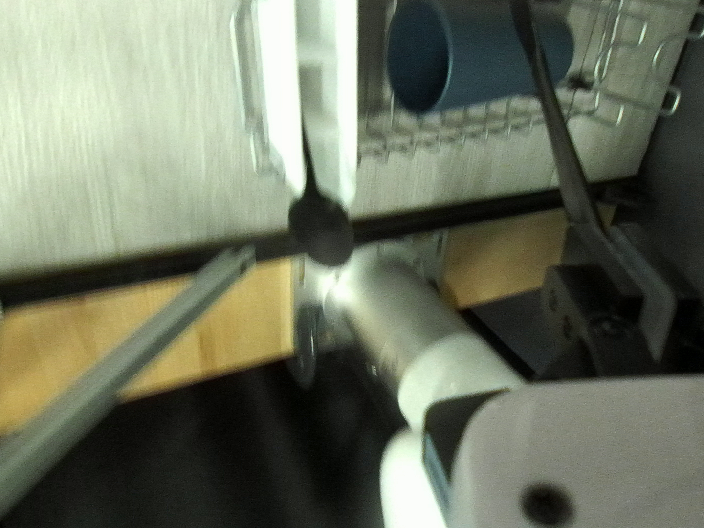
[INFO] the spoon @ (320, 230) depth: 33.5 centimetres
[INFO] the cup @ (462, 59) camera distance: 38.5 centimetres
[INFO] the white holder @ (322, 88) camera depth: 38.4 centimetres
